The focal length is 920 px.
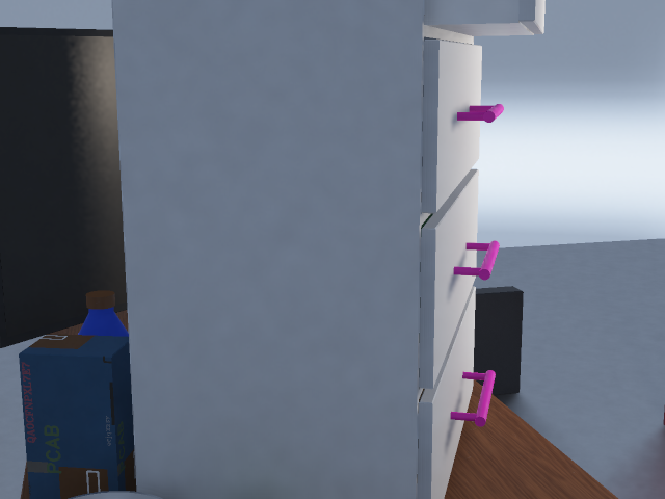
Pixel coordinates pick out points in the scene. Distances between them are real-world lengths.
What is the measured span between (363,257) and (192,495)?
0.28 meters

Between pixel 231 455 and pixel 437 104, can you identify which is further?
pixel 231 455

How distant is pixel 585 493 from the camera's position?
37.01 inches

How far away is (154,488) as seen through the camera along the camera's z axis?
844mm

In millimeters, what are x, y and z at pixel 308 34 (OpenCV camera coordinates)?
(-19, -170, 729)

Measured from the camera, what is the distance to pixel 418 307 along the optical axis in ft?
2.47

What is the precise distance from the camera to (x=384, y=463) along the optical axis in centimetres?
78.5

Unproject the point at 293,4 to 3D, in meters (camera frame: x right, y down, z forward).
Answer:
(-0.031, -0.193, 0.727)

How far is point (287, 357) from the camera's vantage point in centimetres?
78.7

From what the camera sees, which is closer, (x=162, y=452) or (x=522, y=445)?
(x=162, y=452)

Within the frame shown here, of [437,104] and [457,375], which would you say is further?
[457,375]

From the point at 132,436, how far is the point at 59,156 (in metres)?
0.41

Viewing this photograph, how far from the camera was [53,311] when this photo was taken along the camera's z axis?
3.814 ft

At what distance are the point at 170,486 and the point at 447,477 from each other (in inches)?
10.89

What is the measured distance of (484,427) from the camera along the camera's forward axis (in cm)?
110.5

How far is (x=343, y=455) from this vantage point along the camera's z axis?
2.602 ft

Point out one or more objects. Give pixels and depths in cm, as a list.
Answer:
- box (78,415): 86.2 cm

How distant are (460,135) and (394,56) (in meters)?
0.21
